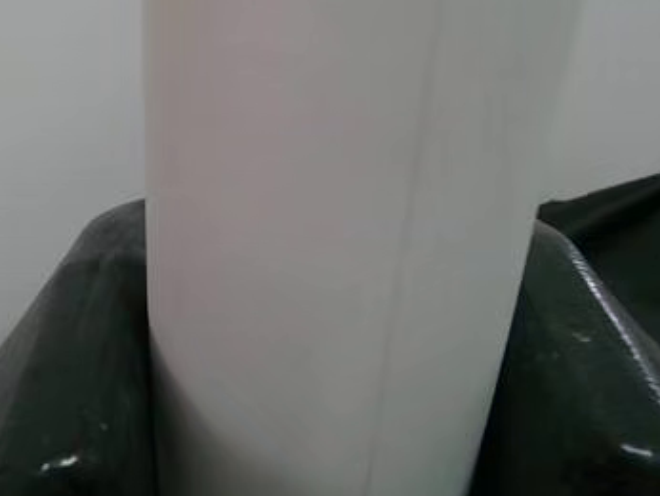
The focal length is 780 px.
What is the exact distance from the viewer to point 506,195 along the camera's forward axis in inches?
2.38

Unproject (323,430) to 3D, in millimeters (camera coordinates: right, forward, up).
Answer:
(-1, 63, -14)

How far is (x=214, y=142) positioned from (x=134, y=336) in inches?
0.76

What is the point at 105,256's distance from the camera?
71 mm

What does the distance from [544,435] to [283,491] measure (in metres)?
0.02

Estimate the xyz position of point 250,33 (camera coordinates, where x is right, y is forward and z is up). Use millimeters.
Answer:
(-6, 55, 15)

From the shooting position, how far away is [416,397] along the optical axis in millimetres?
63

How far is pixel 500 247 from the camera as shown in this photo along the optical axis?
0.204ft

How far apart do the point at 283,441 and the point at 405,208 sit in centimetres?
2.2

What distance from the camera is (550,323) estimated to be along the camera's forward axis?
68 mm

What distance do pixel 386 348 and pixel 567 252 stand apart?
2.6cm

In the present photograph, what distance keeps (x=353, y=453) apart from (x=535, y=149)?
1.09 inches

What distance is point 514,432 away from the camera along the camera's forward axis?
6.8 centimetres

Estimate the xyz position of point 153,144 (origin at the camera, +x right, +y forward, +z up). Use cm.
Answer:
(-1.5, 6.3, 0.9)

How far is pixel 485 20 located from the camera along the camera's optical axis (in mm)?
56

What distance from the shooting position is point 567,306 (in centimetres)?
7.0

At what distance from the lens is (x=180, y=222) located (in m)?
0.06
